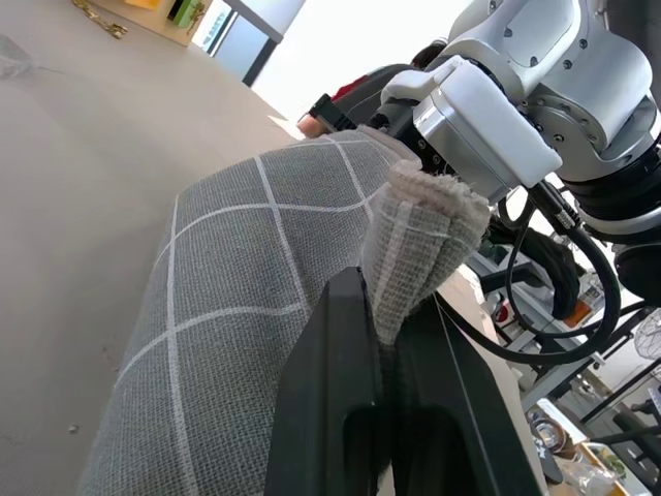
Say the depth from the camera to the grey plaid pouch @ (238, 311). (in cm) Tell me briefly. 10.7 centimetres, roughly.
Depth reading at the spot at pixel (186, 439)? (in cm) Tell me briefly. Somewhere near 8.3 centimetres.
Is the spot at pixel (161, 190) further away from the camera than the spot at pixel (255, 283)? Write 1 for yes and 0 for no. 1
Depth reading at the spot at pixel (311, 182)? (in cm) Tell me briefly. 14.9 centimetres from the camera.
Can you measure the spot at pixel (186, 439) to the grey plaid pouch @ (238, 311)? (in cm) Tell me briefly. 3.4 centimetres or so.
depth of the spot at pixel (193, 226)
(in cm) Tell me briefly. About 14.0 centimetres from the camera.
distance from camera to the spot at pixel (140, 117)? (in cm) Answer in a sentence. The depth is 28.5 centimetres.
